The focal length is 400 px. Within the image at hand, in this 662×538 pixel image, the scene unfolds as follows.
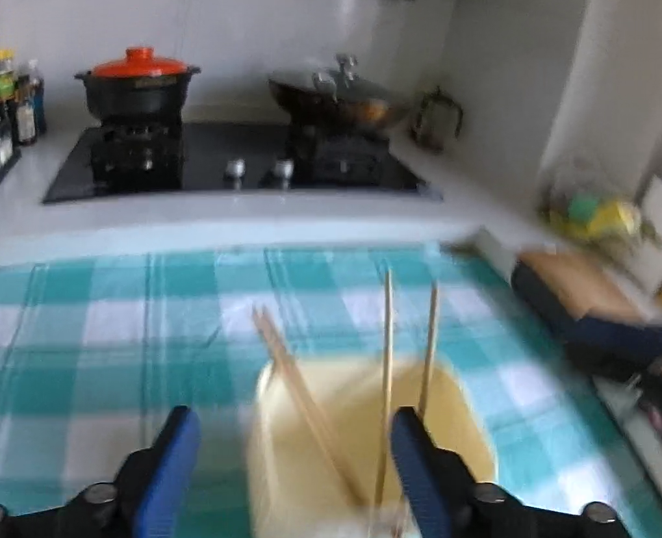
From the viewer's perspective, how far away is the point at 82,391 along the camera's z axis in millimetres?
348

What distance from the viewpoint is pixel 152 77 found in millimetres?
609

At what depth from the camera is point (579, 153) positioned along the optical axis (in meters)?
0.83

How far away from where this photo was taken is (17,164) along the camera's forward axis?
2.072ft

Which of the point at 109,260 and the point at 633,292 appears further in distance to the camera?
the point at 633,292

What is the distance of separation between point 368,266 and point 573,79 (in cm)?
67.8

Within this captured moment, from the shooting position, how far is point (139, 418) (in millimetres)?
343

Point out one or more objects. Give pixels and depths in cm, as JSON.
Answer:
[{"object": "cream utensil holder", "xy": [295, 467], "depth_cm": 33.2}, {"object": "teal checked tablecloth", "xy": [87, 350], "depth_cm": 39.3}]

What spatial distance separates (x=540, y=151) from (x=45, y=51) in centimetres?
123.6

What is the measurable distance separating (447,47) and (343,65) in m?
0.52

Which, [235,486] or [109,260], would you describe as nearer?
[235,486]

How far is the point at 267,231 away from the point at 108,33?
0.72m

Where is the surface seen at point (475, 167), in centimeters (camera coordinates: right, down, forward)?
(40.7, -28.7, 105.2)

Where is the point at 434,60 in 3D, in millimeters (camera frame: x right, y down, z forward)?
(336, -664, 1122)

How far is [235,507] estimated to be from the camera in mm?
297

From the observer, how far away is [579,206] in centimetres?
78.6

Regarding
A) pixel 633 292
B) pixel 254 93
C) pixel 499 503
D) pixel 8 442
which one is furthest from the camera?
pixel 254 93

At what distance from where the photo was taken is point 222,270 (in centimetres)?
55.8
